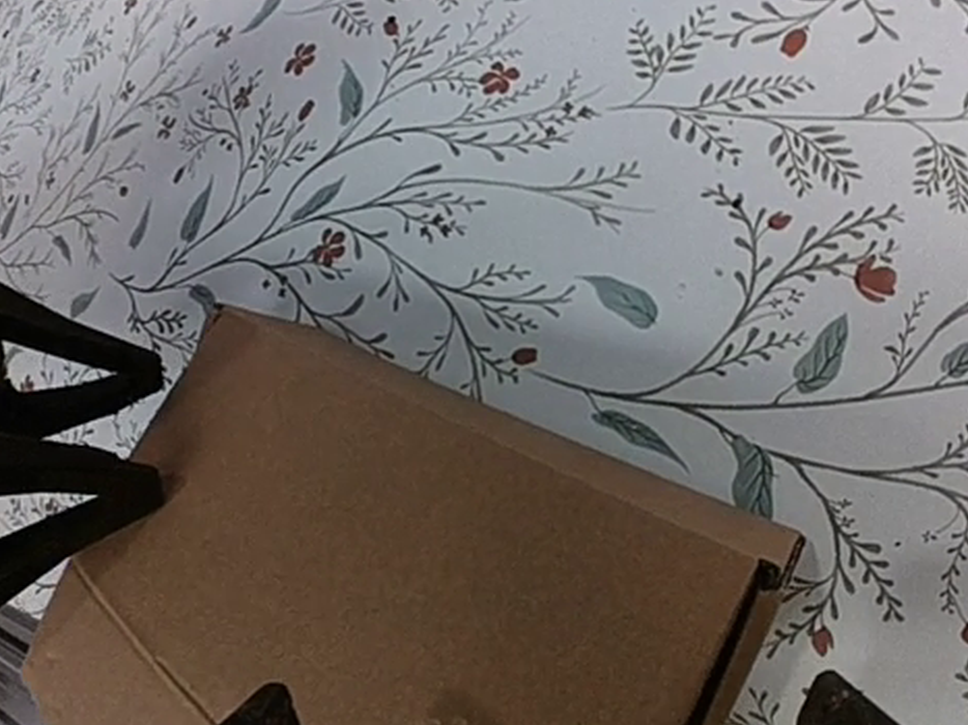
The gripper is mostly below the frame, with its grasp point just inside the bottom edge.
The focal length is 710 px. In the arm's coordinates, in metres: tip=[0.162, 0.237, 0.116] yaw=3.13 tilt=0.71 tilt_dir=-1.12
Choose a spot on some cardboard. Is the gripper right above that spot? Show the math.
Cardboard: pixel (510, 626)
Spot straight below the gripper: (607, 672)
Gap right in the picture: about -0.020 m
Gap up in the picture: about 0.008 m
Picture right, in the arm's axes = (cos(yaw), sin(yaw)) = (cos(3.13), sin(3.13)) = (-1.000, 0.012)
Picture up, in the arm's axes = (-sin(yaw), cos(yaw)) = (-0.012, -1.000)
Move = gap right * picture right + gap up * picture up = -0.020 * (-1.000, 0.012) + 0.008 * (-0.012, -1.000) = (0.020, -0.008) m
Target = tip + move = (0.162, 0.237) + (0.020, -0.008) = (0.182, 0.229) m
Length of the move = sqrt(0.020^2 + (-0.008)^2) = 0.022 m
Lined up (within 0.02 m)? 0.022 >= 0.02, so no
